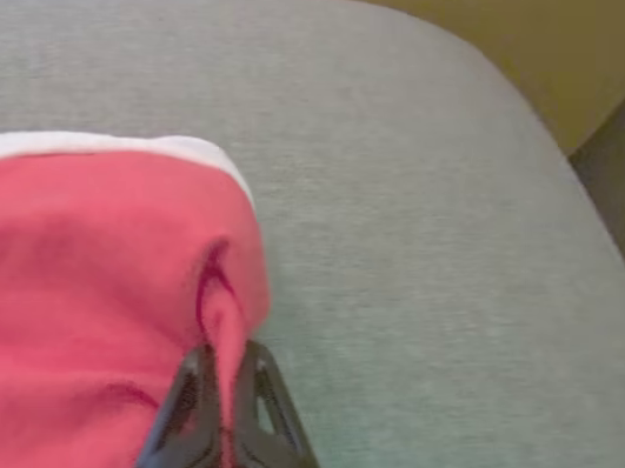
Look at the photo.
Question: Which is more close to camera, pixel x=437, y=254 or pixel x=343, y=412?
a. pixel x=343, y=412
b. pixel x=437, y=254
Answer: a

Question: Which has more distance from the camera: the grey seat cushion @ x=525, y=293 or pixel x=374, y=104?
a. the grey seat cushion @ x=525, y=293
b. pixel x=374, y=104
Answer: b

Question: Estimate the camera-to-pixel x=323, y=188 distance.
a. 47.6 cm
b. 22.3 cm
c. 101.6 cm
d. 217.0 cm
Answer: b

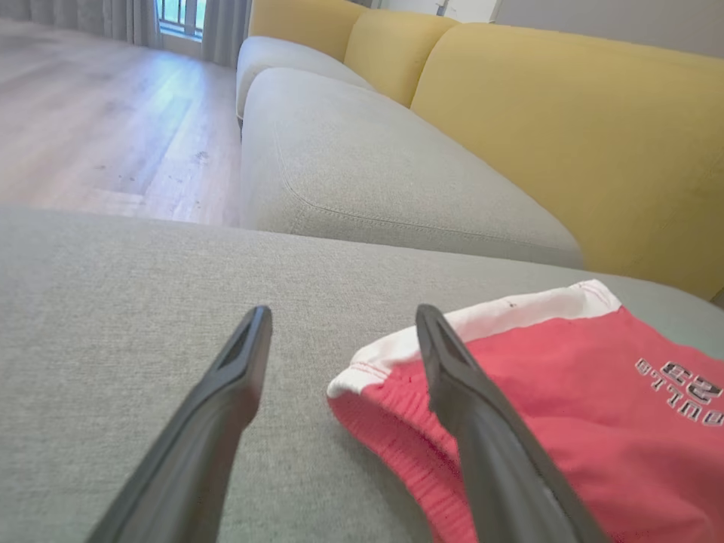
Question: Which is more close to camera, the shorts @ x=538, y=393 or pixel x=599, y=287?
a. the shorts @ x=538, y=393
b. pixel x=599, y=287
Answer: a

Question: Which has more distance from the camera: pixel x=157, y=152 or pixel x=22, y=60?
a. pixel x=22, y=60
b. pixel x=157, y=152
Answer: a

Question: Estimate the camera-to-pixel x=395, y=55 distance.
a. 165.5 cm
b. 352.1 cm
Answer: a

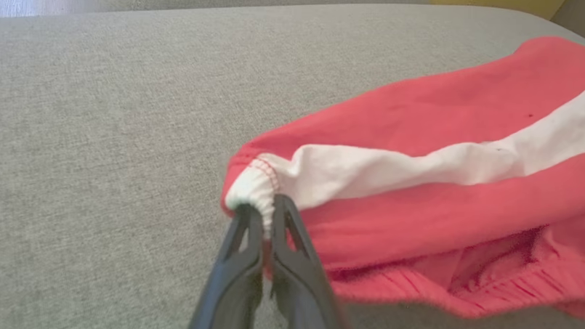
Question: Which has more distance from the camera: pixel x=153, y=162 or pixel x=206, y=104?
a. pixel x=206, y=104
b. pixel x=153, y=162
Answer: a

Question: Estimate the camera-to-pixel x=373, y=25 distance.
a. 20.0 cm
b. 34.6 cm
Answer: b

